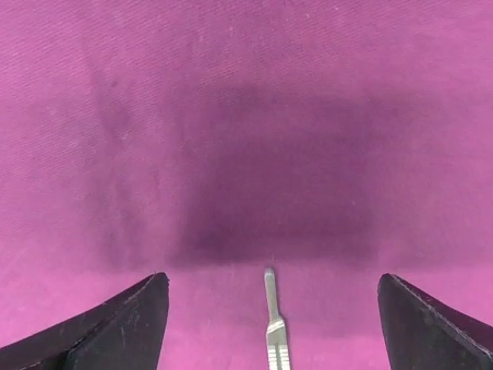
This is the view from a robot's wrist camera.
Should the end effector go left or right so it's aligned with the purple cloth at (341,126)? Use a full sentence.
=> The side of the gripper that the purple cloth is on is the right.
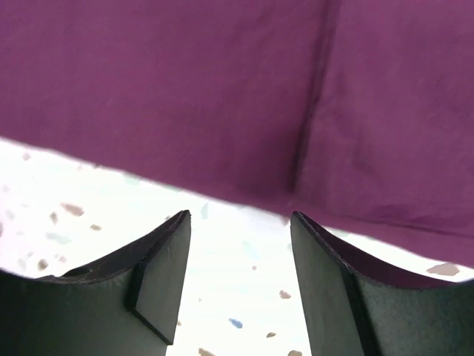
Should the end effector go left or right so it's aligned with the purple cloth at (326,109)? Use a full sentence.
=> The side of the gripper that the purple cloth is on is the right.
